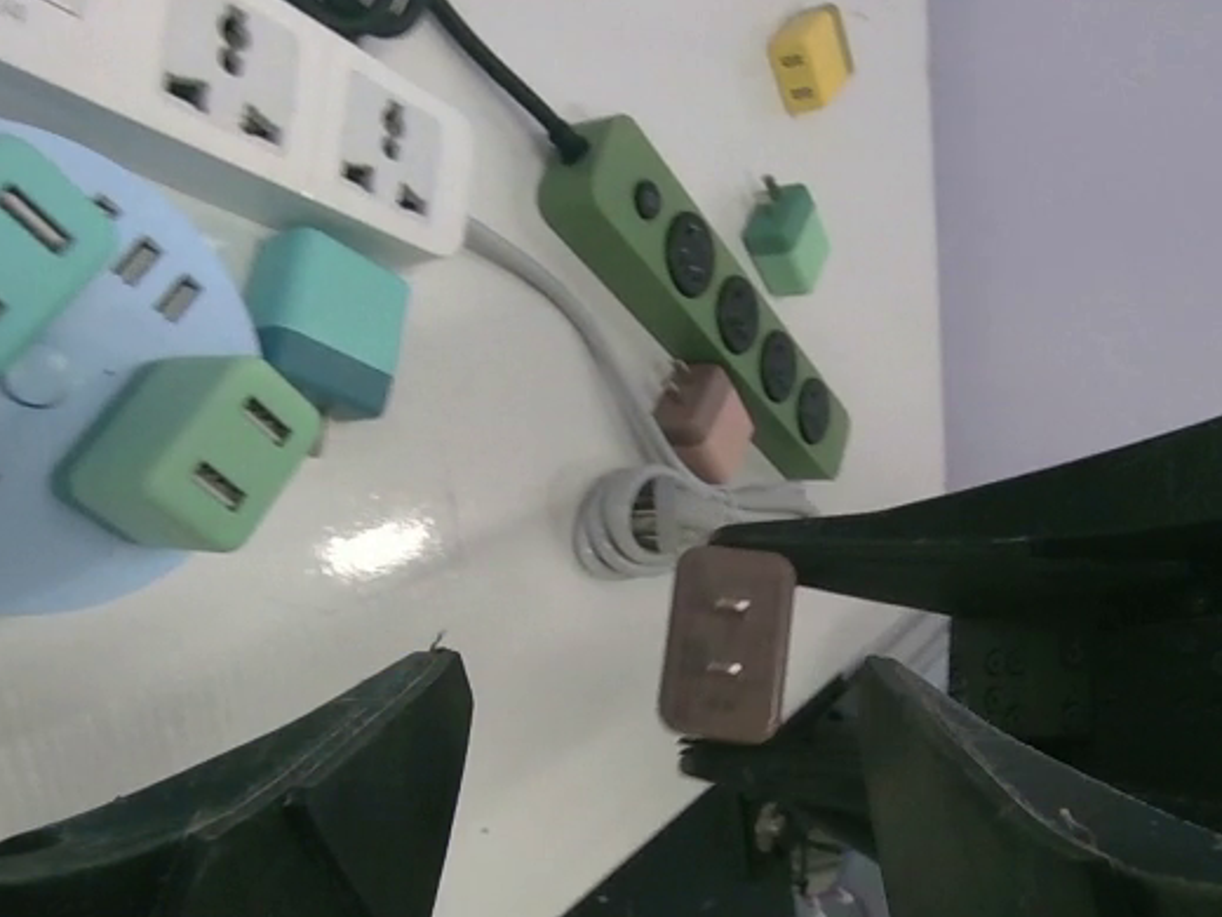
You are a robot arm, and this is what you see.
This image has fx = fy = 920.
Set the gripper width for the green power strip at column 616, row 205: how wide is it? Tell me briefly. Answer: About 5.1 centimeters.
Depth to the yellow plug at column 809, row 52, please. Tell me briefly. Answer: Estimated at 48.7 centimeters.
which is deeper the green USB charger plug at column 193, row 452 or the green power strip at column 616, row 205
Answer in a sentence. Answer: The green power strip, it's more distant.
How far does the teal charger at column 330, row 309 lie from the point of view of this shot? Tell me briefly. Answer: Somewhere near 26.2 centimeters.
